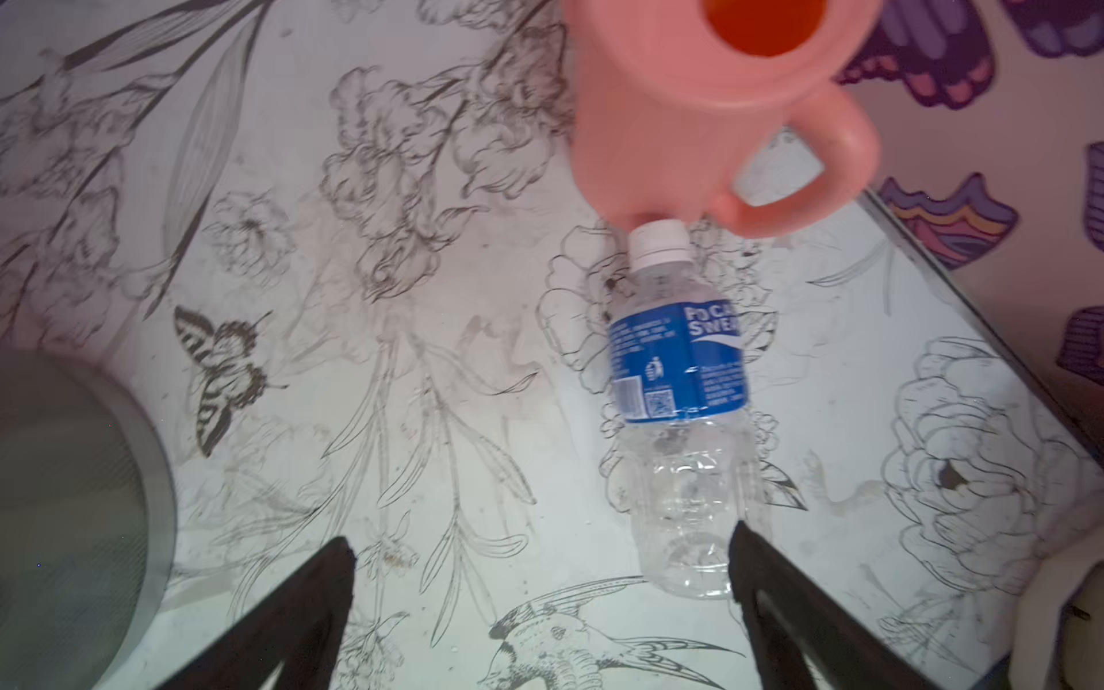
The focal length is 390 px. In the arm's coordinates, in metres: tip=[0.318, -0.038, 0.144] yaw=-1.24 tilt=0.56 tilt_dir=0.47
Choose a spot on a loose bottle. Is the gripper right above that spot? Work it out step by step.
Loose bottle: at (681, 382)
Going straight down, the gripper lands at: (563, 452)
Offset right in the picture ~ 0.055 m
Offset up in the picture ~ 0.039 m
Picture right, in the arm's axes = (cos(yaw), sin(yaw)) = (cos(-1.24), sin(-1.24)) = (0.325, -0.946)
Picture up, in the arm's axes = (-sin(yaw), cos(yaw)) = (0.946, 0.325)
Move = offset right * picture right + offset up * picture up = 0.055 * (0.325, -0.946) + 0.039 * (0.946, 0.325) = (0.055, -0.039) m
Goal = tip + move = (0.318, -0.038) + (0.055, -0.039) = (0.373, -0.077) m
Length of the move = sqrt(0.055**2 + (-0.039)**2) = 0.067 m
Lined up (within 0.02 m)? 0.067 >= 0.02, so no
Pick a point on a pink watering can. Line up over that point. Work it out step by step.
Pink watering can: at (686, 108)
Going straight down, the gripper lands at: (563, 452)
Offset right in the picture ~ 0.043 m
Offset up in the picture ~ 0.121 m
Picture right, in the arm's axes = (cos(yaw), sin(yaw)) = (cos(-1.24), sin(-1.24)) = (0.325, -0.946)
Picture up, in the arm's axes = (-sin(yaw), cos(yaw)) = (0.946, 0.325)
Move = offset right * picture right + offset up * picture up = 0.043 * (0.325, -0.946) + 0.121 * (0.946, 0.325) = (0.128, -0.001) m
Goal = tip + move = (0.318, -0.038) + (0.128, -0.001) = (0.446, -0.039) m
Length of the move = sqrt(0.128**2 + (-0.001)**2) = 0.128 m
Lined up before moving (within 0.02 m)? 0.128 >= 0.02, so no
